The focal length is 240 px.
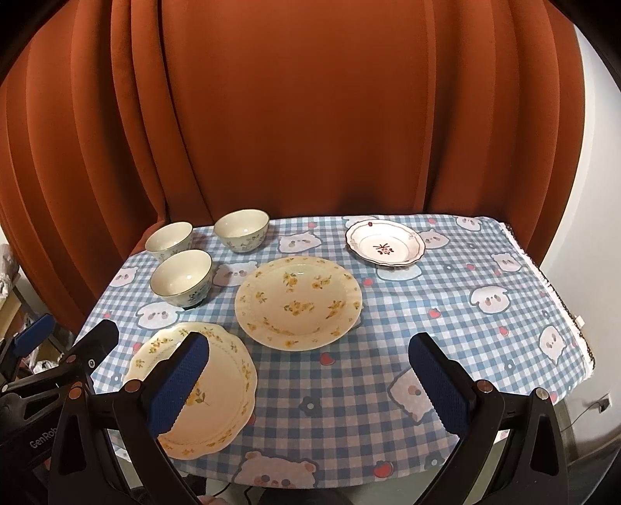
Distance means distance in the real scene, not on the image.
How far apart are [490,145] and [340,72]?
1.470 ft

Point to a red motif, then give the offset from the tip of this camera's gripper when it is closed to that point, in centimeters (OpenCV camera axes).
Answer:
(385,247), offset (16.8, -7.9, 37.9)

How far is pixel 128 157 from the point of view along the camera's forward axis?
18.98 inches

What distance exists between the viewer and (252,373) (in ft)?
0.897

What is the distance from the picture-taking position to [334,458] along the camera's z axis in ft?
0.697

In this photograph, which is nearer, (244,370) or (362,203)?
(244,370)

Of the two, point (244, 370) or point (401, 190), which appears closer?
point (244, 370)

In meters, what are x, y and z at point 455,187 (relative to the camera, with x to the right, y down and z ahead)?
(0.415, -0.226, 0.560)

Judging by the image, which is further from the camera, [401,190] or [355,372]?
[401,190]

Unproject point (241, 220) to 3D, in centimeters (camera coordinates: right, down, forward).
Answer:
(-15.6, -10.7, 53.8)

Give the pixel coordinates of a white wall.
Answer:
(594, 194)

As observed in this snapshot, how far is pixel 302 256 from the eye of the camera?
45.0 centimetres

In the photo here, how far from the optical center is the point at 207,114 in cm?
42.3

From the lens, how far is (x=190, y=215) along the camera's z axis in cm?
59.2

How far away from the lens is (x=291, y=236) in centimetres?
56.6

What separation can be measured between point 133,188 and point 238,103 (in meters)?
0.406

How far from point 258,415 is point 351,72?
24.72 inches

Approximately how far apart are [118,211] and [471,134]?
1003 mm

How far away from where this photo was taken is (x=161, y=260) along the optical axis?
458 millimetres
